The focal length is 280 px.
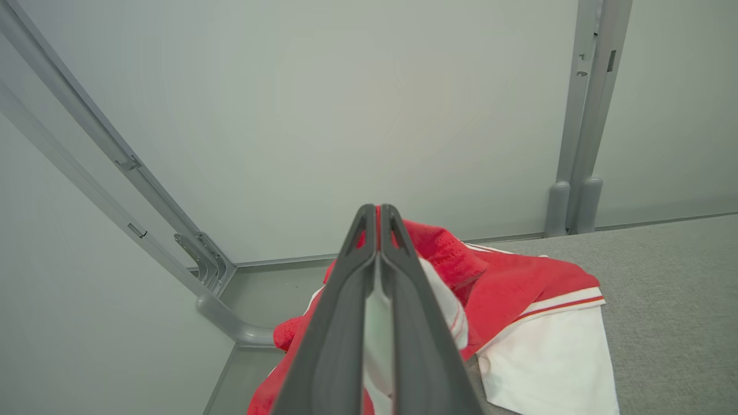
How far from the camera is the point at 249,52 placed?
520 mm

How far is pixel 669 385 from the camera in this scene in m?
0.215

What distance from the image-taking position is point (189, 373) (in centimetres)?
54.7

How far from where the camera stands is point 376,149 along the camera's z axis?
0.610 metres

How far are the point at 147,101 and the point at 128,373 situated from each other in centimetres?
54.7

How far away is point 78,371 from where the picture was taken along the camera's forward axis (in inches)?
15.13

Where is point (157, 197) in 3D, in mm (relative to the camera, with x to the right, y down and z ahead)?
(-564, -2, 739)

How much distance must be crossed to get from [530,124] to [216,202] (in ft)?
2.606

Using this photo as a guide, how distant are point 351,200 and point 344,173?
0.263 ft

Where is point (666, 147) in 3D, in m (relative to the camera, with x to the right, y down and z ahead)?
(0.558, -0.096, 0.504)

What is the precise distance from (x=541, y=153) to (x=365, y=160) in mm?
360

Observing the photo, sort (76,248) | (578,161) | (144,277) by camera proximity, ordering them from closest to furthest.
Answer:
(76,248), (144,277), (578,161)

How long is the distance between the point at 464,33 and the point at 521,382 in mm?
476

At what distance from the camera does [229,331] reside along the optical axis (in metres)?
0.633

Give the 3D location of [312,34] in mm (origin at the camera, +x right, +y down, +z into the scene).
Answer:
(-97, -286, 485)

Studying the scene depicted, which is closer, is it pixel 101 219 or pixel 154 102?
pixel 101 219

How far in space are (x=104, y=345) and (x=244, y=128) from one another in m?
0.460

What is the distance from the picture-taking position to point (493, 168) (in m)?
0.594

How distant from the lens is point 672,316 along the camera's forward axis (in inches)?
10.05

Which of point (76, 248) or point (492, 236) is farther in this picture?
point (492, 236)

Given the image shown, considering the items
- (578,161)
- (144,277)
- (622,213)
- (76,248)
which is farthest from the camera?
(622,213)

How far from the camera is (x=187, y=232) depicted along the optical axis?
81.5 cm
